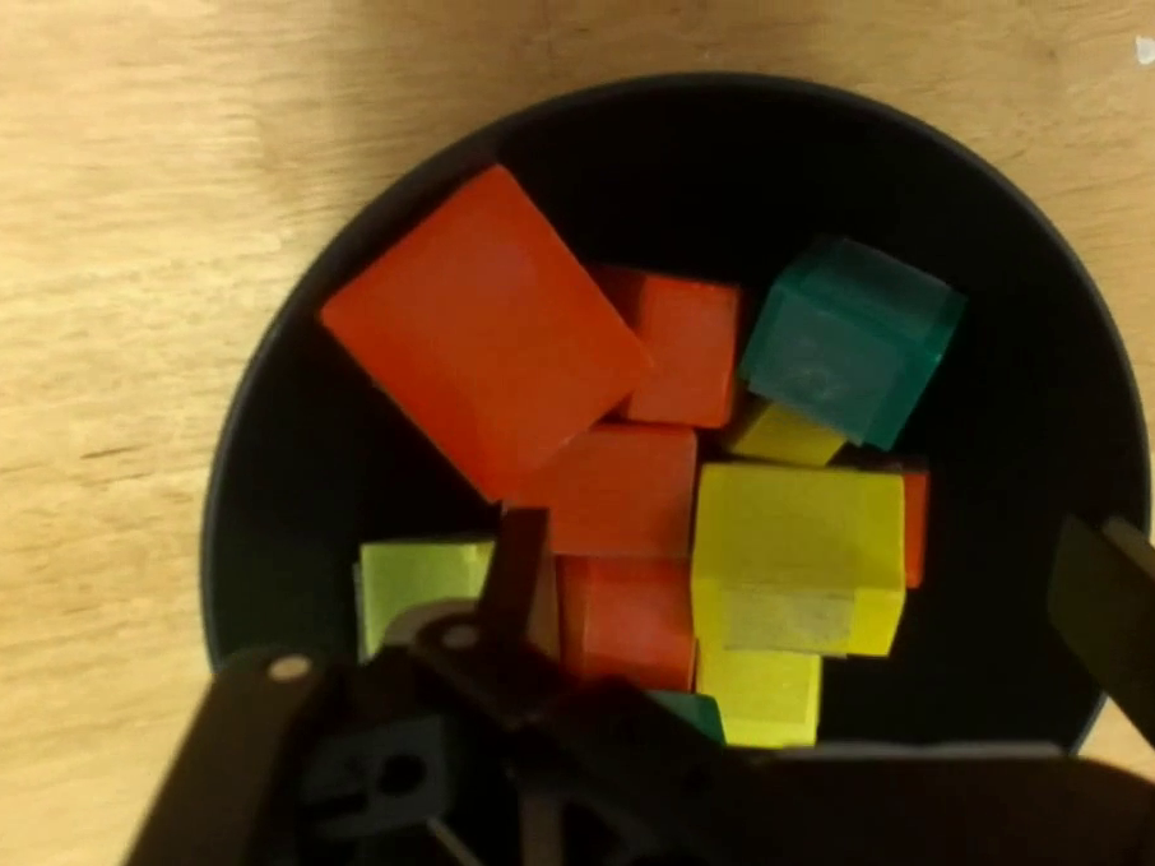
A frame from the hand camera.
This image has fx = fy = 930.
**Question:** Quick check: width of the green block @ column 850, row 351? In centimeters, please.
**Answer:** Roughly 3.5 centimeters.

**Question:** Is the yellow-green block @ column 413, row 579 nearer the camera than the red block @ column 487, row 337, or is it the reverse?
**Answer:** The red block.

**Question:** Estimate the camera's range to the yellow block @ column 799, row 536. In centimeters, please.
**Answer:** Roughly 18.6 centimeters.

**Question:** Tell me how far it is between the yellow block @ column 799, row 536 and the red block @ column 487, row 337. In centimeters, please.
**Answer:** Roughly 7.3 centimeters.

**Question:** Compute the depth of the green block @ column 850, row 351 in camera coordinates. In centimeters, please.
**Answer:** Roughly 18.1 centimeters.

